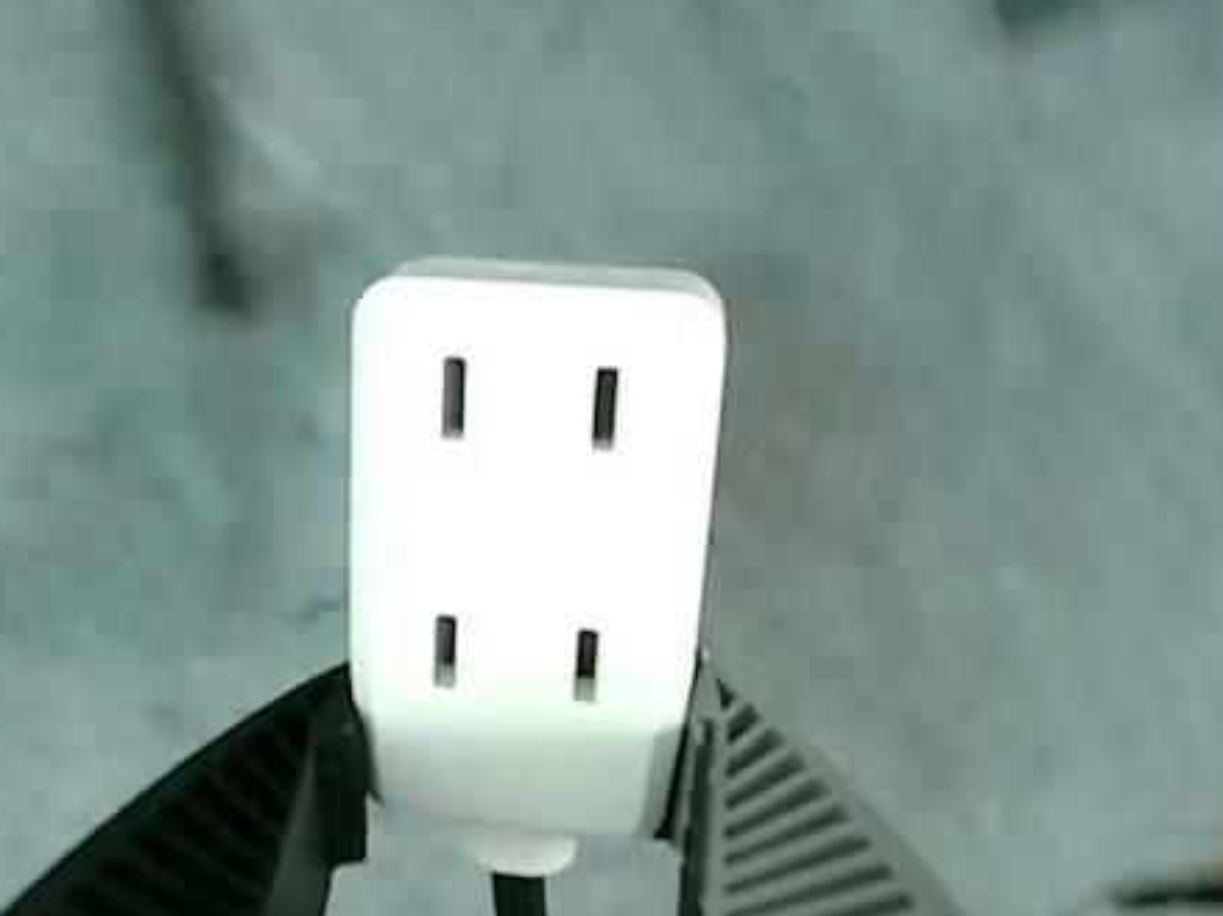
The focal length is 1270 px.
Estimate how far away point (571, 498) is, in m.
0.115
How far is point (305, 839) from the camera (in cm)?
11.2
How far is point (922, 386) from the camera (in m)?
0.164
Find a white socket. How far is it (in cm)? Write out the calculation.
Position in the image: (537, 526)
Edges: (513, 836), (543, 268)
Size in the image = sqrt((543 - 513)^2 + (836 - 268)^2) = 569 px
Real size ≈ 5.6 cm
Depth = focal length * real size / size in the image = 1270 * 5.6 / 569 = 12.5 cm
